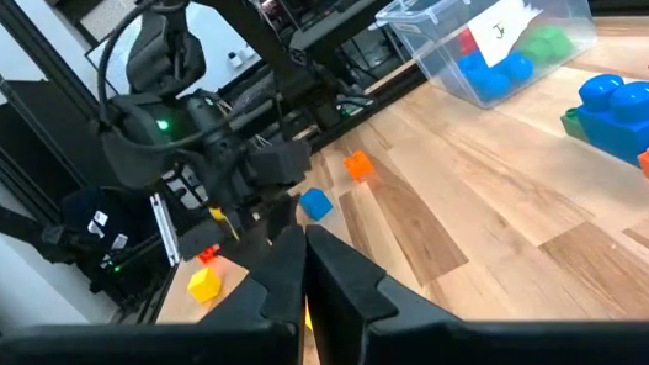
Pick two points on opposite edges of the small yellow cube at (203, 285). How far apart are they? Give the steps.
True span ≈ 4.3 cm
Edge pixels: (193, 296), (216, 273)
Span in pixels = √((216 − 193)² + (296 − 273)²) = 33 px
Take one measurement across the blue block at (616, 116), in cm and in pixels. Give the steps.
True span ≈ 6.1 cm
Edge pixels: (616, 75), (616, 155)
Span in pixels = 155 − 75 = 80 px
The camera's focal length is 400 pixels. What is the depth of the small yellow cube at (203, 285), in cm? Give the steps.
Distance = focal length × true span ÷ span in pixels = 400 × 4.3 ÷ 33 = 52.1 cm
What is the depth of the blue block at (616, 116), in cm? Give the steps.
Distance = focal length × true span ÷ span in pixels = 400 × 6.1 ÷ 80 = 30.5 cm
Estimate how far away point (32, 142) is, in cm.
271.0
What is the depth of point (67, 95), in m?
0.71
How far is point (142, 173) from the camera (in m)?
0.33
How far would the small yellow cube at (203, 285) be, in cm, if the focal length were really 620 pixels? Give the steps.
Distance = focal length × true span ÷ span in pixels = 620 × 4.3 ÷ 33 = 80.8 cm
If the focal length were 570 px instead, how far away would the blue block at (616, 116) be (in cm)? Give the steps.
Distance = focal length × true span ÷ span in pixels = 570 × 6.1 ÷ 80 = 43.5 cm
